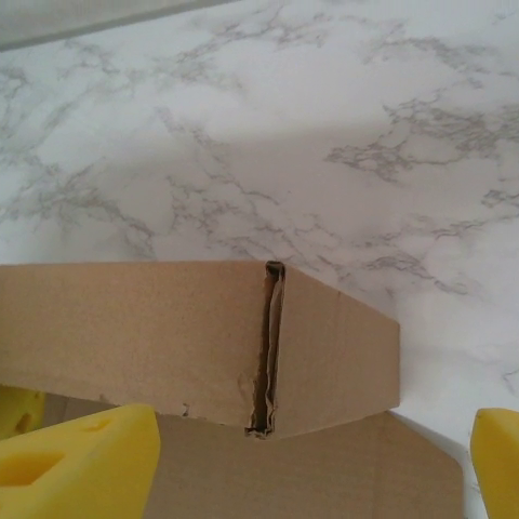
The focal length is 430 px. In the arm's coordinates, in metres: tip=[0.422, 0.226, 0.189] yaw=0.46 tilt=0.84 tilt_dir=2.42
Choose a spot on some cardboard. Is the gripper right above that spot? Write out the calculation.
Cardboard: pixel (249, 345)
Spot straight below the gripper: (433, 415)
Gap right in the picture ~ -0.025 m
Gap up in the picture ~ 0.021 m
Picture right, in the arm's axes = (cos(yaw), sin(yaw)) = (cos(0.46), sin(0.46)) = (0.896, 0.444)
Picture up, in the arm's axes = (-sin(yaw), cos(yaw)) = (-0.444, 0.896)
Move = gap right * picture right + gap up * picture up = -0.025 * (0.896, 0.444) + 0.021 * (-0.444, 0.896) = (-0.032, 0.008) m
New position = tip + move = (0.422, 0.226) + (-0.032, 0.008) = (0.390, 0.234) m
Distance to move = sqrt((-0.032)**2 + 0.008**2) = 0.033 m
Lined up (within 0.02 m)? 0.033 >= 0.02, so no
